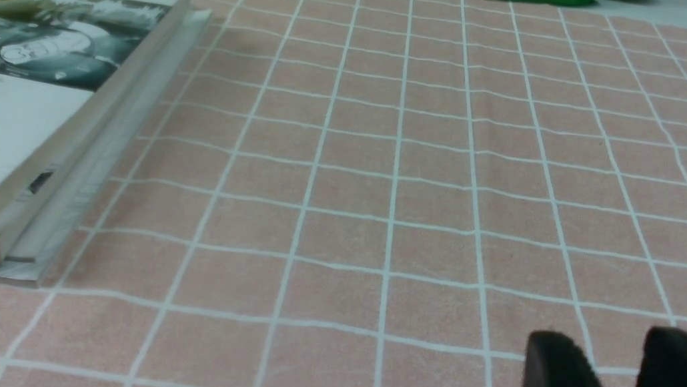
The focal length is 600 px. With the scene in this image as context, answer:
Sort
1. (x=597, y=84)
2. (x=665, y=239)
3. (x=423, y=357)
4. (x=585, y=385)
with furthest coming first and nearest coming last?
(x=597, y=84) > (x=665, y=239) > (x=423, y=357) > (x=585, y=385)

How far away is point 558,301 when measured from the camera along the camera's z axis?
0.28m

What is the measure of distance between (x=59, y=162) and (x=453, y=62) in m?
0.30

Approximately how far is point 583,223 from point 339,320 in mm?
156

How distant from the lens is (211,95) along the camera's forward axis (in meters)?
0.39

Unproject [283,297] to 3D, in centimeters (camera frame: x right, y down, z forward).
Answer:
(-2.6, 4.6, 26.4)

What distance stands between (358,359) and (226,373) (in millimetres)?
52

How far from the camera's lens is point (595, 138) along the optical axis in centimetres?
40.1

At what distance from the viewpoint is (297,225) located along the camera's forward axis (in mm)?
302

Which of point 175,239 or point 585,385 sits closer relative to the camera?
point 585,385

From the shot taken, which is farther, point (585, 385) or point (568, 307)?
point (568, 307)

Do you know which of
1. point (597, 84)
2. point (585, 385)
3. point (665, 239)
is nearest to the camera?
point (585, 385)

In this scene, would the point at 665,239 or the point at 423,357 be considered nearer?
the point at 423,357

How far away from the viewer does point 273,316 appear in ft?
0.84

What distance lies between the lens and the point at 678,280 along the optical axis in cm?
29.8

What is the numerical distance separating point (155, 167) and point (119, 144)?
0.02 metres

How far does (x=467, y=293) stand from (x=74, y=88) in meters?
0.21

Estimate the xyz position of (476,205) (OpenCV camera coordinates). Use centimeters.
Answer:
(7.4, 0.6, 33.1)

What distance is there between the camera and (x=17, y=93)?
0.927ft

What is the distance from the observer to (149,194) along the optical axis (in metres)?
0.31

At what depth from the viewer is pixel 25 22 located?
0.33 m

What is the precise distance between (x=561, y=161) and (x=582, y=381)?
11.89 inches

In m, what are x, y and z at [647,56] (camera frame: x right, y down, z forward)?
(0.266, -0.120, 0.523)
